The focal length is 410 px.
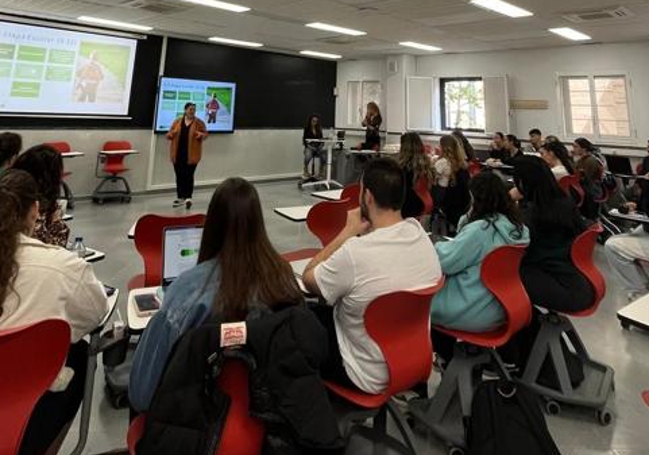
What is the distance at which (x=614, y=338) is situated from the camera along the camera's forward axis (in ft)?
10.6

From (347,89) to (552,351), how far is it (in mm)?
9493

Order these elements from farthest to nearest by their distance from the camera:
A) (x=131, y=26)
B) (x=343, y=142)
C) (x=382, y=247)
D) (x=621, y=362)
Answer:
(x=343, y=142), (x=131, y=26), (x=621, y=362), (x=382, y=247)

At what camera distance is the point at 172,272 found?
203 cm

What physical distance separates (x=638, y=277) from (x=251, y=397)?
12.9 feet

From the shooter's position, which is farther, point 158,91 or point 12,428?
point 158,91

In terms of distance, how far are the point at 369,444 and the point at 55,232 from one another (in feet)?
6.08

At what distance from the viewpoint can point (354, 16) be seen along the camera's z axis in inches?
236

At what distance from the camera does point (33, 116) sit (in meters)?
6.49

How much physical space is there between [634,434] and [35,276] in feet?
9.35

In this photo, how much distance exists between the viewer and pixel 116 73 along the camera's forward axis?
7.24 m

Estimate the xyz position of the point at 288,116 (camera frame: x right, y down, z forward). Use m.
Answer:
(-0.91, -2.75, 10.05)

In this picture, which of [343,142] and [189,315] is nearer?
[189,315]

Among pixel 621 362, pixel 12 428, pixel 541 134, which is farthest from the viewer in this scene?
pixel 541 134

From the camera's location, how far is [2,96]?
6.15 m

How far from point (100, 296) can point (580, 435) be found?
7.83 ft

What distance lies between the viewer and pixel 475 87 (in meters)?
9.08

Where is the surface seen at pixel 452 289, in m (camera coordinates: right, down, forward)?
(0.65, 0.31, 2.12)

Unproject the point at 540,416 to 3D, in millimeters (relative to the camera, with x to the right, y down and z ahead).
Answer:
(923, 804, 1826)

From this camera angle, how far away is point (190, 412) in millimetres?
1099

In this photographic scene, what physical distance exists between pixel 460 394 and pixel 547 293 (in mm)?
775

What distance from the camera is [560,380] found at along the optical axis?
2.38 metres
